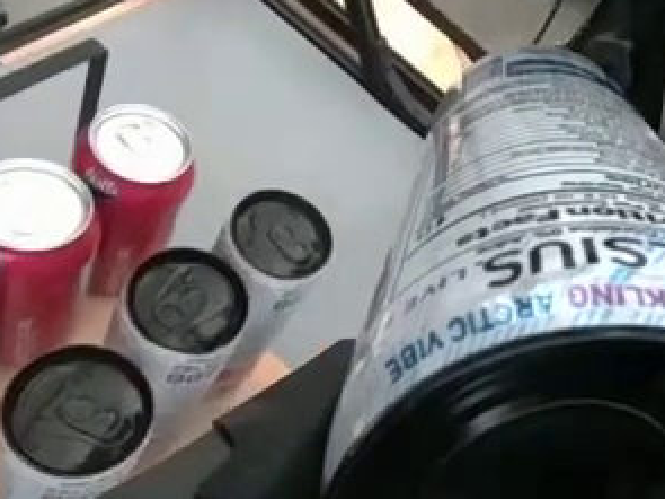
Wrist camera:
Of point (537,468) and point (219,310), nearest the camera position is point (537,468).
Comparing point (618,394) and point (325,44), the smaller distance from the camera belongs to point (618,394).
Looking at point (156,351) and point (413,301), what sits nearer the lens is point (413,301).
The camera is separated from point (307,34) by seventy-seven centimetres.
